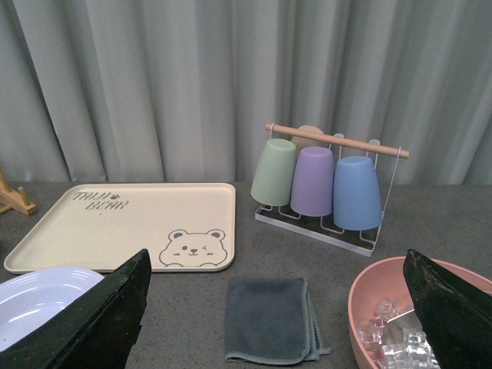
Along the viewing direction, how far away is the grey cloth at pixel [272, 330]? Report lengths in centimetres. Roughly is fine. 40 centimetres
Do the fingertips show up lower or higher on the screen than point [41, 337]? Higher
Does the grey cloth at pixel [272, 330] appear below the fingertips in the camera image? Yes
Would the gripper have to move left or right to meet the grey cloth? Right
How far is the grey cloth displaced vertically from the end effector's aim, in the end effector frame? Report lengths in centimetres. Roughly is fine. Down by 29 centimetres
